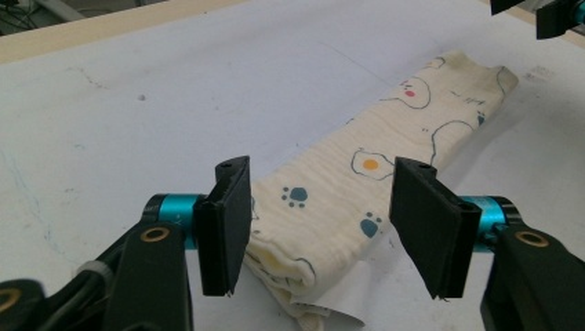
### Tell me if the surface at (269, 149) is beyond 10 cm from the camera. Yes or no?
Yes

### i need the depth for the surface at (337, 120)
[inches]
9.9 in

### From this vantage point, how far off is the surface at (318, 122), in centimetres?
24.7 cm

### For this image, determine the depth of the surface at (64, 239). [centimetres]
16.1 cm

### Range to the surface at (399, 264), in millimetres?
180 mm

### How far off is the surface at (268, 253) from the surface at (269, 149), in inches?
3.8 in

